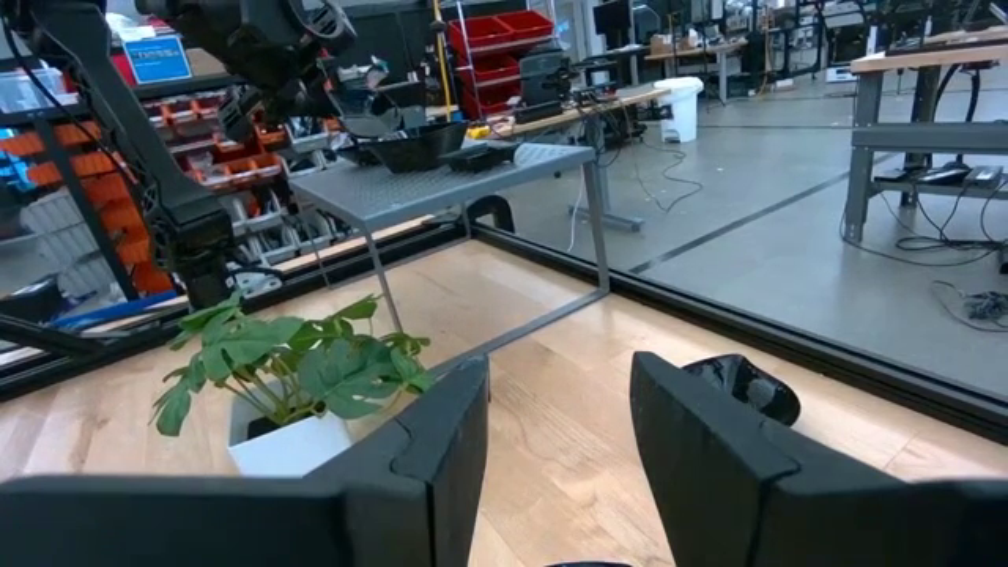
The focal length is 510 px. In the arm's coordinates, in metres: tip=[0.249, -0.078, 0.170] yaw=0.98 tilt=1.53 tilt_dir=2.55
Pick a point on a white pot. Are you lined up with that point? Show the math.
White pot: at (285, 454)
Where the gripper would land if lowered vertically: below the picture
Offset right in the picture ≈ -0.182 m
Offset up in the picture ≈ 0.166 m
Picture right, in the arm's axes = (cos(yaw), sin(yaw)) = (cos(0.98), sin(0.98)) = (0.557, 0.830)
Picture up, in the arm's axes = (-sin(yaw), cos(yaw)) = (-0.830, 0.557)
Move = offset right · picture right + offset up · picture up = -0.182 · (0.557, 0.830) + 0.166 · (-0.830, 0.557) = (-0.239, -0.059) m
Target = tip + move = (0.249, -0.078) + (-0.239, -0.059) = (0.010, -0.137) m
Distance to move = √((-0.239)² + (-0.059)²) = 0.246 m
Lined up (within 0.02 m)? 0.246 ≥ 0.02, so no
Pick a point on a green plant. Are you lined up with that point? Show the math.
Green plant: at (340, 369)
Where the gripper would land if lowered vertically: below the picture
Offset right in the picture ≈ -0.126 m
Offset up in the picture ≈ 0.166 m
Picture right, in the arm's axes = (cos(yaw), sin(yaw)) = (cos(0.98), sin(0.98)) = (0.557, 0.830)
Picture up, in the arm's axes = (-sin(yaw), cos(yaw)) = (-0.830, 0.557)
Move = offset right · picture right + offset up · picture up = -0.126 · (0.557, 0.830) + 0.166 · (-0.830, 0.557) = (-0.208, -0.012) m
Target = tip + move = (0.249, -0.078) + (-0.208, -0.012) = (0.041, -0.090) m
Distance to move = √((-0.208)² + (-0.012)²) = 0.208 m
Lined up (within 0.02 m)? 0.208 ≥ 0.02, so no
